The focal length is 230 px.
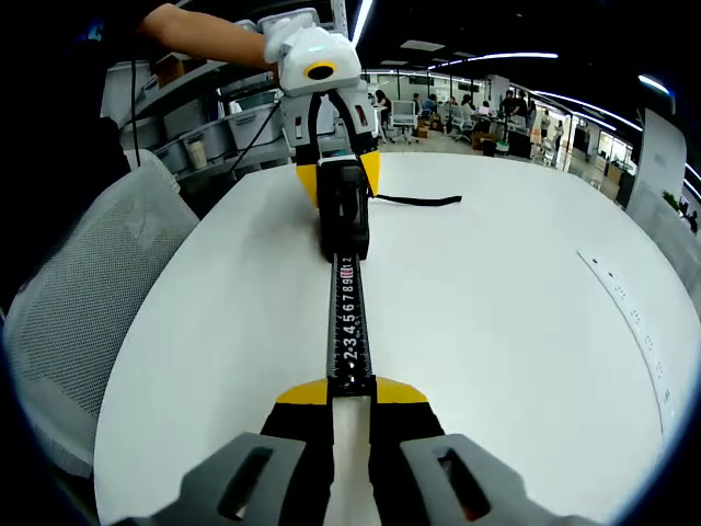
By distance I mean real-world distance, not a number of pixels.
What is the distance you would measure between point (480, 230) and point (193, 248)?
38.6cm

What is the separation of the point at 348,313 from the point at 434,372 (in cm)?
7.1

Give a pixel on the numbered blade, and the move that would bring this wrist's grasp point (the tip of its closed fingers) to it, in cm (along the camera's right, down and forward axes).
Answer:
(347, 322), offset (-0.8, -2.7, 2.7)

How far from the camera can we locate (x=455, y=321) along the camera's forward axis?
161 millimetres

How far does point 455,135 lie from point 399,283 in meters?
5.38

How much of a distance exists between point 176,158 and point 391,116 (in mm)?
3402

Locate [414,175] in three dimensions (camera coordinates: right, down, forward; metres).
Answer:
(0.112, -0.175, 0.393)

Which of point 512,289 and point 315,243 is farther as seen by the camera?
point 315,243

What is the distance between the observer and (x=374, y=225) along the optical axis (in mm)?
269

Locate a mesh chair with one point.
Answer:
(89, 330)

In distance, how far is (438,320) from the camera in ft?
0.54

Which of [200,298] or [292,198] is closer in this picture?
[200,298]

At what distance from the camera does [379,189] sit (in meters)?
0.35

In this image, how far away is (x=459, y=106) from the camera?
3.72 meters

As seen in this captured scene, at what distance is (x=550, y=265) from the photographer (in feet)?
0.63

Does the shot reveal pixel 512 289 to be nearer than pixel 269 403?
No

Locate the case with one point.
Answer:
(342,214)

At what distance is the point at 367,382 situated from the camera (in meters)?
0.12

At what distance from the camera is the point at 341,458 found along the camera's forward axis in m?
0.10

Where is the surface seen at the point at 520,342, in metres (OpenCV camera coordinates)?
(0.127, 0.055, 0.137)
